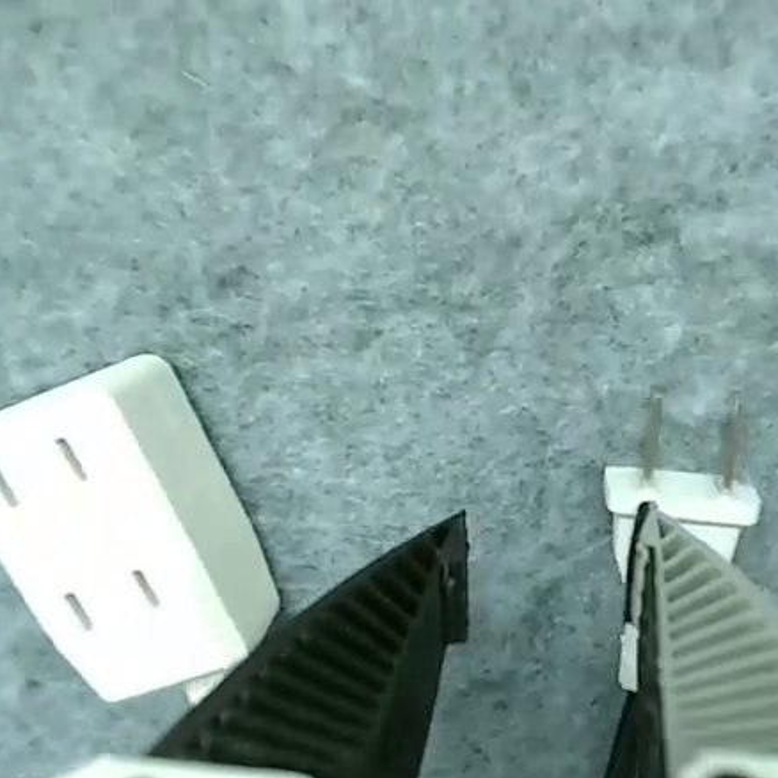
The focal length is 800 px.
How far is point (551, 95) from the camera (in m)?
0.114
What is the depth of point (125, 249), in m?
0.122
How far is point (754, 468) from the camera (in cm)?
13.2
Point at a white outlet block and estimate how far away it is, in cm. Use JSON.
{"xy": [111, 526], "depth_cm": 11.8}
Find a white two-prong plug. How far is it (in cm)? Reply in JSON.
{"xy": [682, 494], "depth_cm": 13.1}
